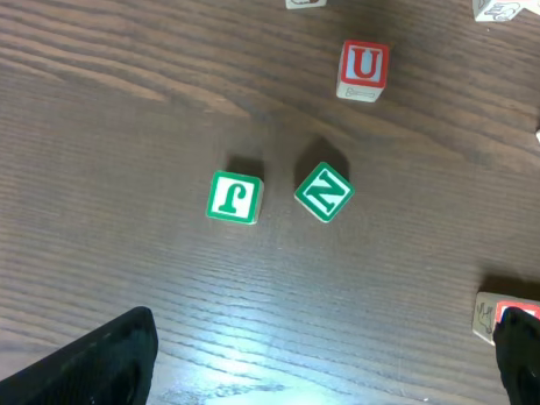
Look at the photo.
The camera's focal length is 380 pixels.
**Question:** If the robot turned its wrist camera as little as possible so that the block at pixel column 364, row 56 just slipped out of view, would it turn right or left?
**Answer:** Left

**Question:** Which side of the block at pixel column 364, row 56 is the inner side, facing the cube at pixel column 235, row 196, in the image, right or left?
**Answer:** Left

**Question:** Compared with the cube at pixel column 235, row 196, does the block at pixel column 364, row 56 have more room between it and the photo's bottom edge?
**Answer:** Yes

